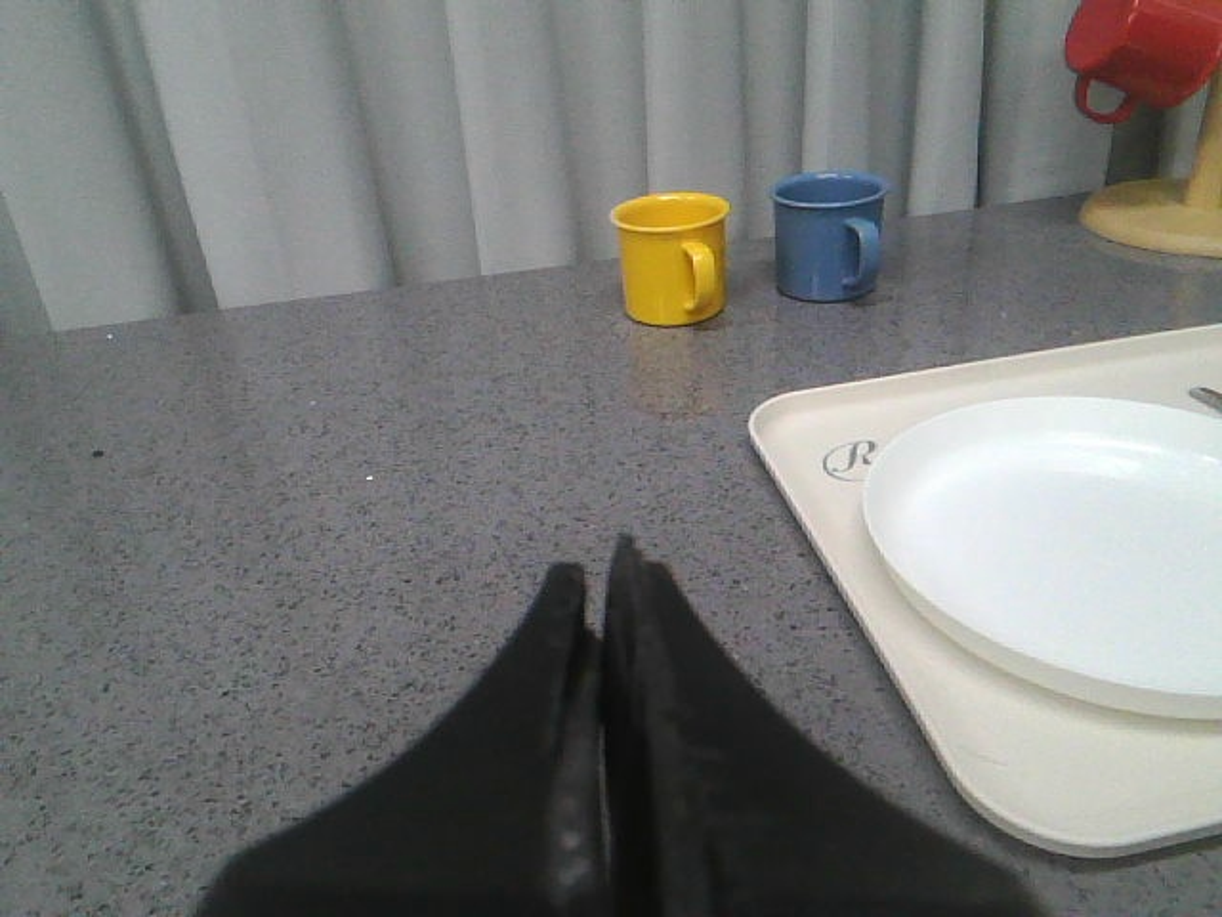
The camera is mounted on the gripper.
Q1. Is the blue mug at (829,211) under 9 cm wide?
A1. Yes.

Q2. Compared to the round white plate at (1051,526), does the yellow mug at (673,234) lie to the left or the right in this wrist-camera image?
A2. Left.

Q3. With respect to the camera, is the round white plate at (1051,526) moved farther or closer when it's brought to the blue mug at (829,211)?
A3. Farther.

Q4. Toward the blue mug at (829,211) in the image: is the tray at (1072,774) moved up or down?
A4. Up.

